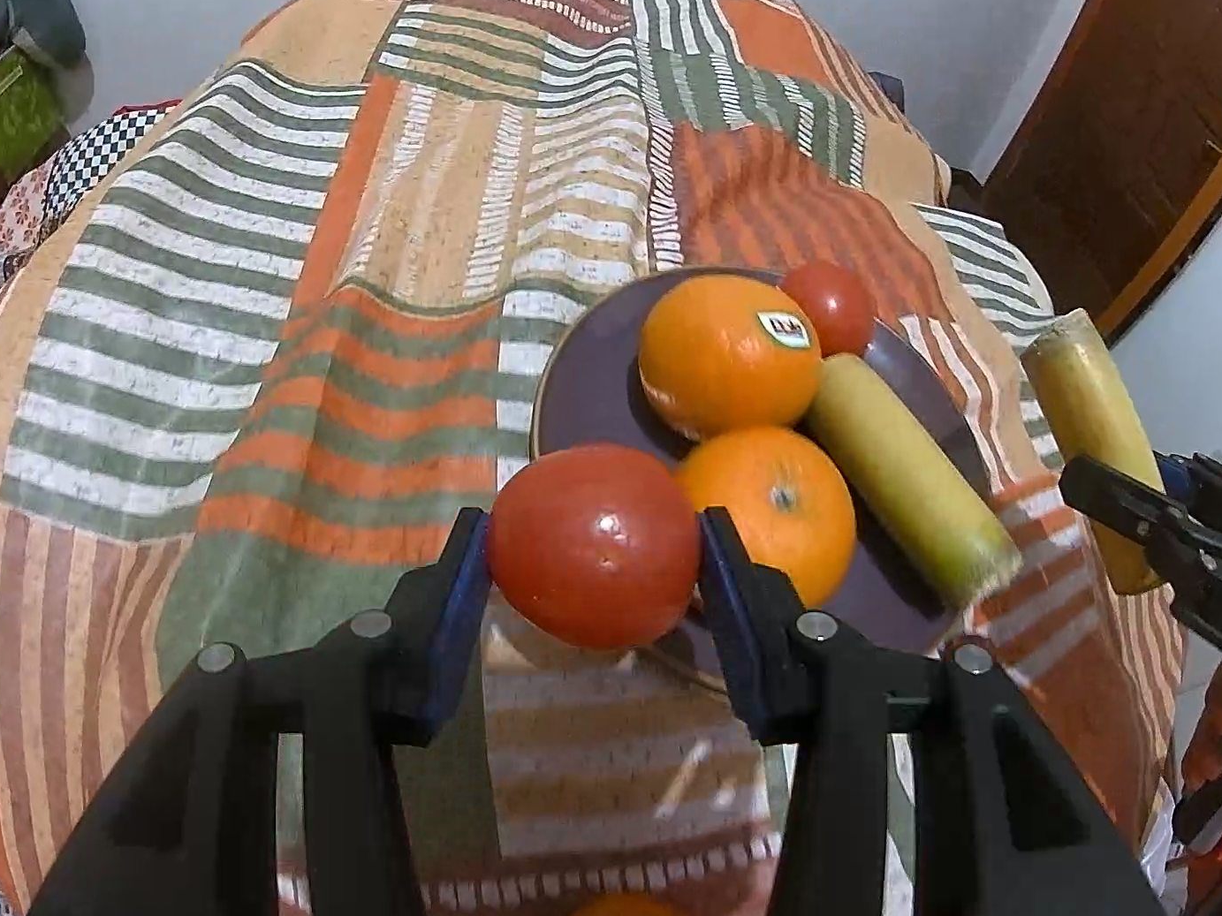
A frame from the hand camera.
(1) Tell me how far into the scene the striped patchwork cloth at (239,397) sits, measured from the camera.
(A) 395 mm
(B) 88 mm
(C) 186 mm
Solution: (C)
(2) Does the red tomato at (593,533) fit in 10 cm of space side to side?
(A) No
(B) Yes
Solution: (B)
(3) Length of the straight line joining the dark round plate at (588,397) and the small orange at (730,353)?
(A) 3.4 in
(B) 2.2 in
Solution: (B)
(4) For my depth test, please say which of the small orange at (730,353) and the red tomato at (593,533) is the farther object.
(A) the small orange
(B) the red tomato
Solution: (A)
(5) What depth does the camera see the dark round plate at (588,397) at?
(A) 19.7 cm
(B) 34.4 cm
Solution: (A)
